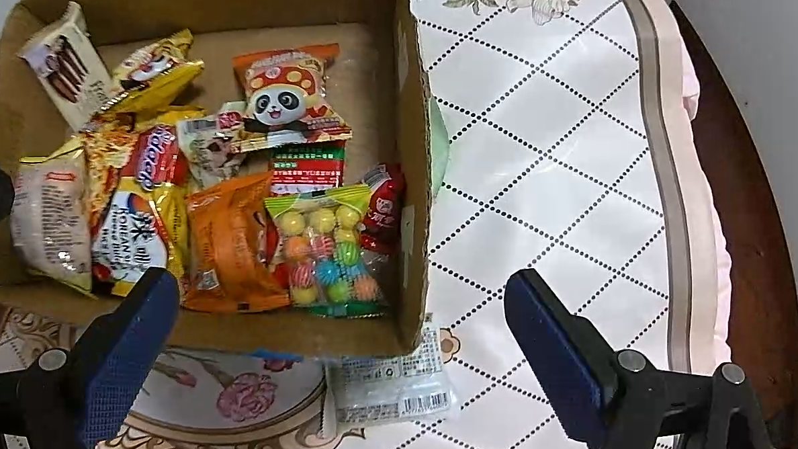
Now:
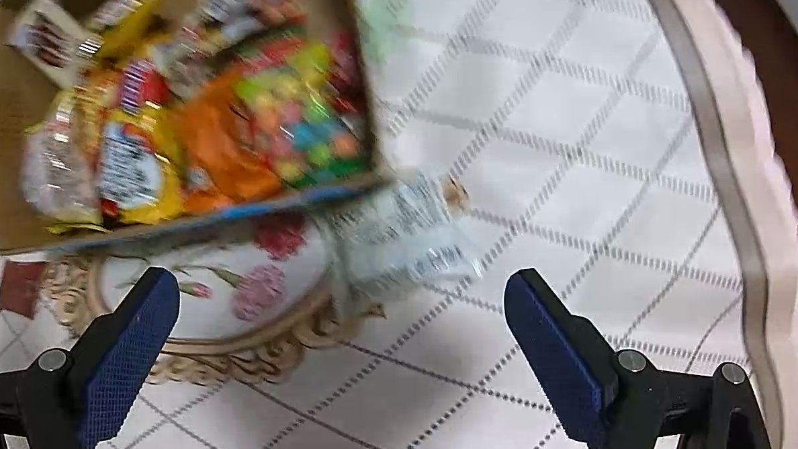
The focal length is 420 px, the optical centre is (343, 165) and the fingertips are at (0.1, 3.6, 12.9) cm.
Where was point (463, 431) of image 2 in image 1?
out of view
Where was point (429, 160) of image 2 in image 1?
[436, 312]
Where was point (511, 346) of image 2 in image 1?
out of view
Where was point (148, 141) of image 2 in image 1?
[157, 220]
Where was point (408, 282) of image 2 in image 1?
[394, 416]
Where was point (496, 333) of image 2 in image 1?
out of view
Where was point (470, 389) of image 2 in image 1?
out of view
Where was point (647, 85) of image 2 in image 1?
[639, 274]
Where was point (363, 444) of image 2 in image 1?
out of view
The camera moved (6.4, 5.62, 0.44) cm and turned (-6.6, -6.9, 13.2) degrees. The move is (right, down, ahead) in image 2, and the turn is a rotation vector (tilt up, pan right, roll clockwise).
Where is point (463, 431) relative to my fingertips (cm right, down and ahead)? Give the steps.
Match in image 1: out of view, so can't triangulate
Depth by eye ≈ 22.2 cm
Right of the camera ≈ 7.7 cm
Down from the camera ≈ 17.1 cm
Offset = (right, down, depth) - fingertips = (7.7, 17.1, 22.2) - (0.1, 3.6, 12.9) = (7.6, 13.5, 9.3) cm
Between the fingers? no
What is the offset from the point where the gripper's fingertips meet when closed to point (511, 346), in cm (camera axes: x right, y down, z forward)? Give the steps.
Match in image 1: out of view, so can't triangulate
Depth by eye ≈ 23.7 cm
Right of the camera ≈ 10.8 cm
Down from the camera ≈ 11.7 cm
Offset = (right, down, depth) - fingertips = (10.8, 11.7, 23.7) - (0.1, 3.6, 12.9) = (10.7, 8.1, 10.8) cm
Between the fingers? no
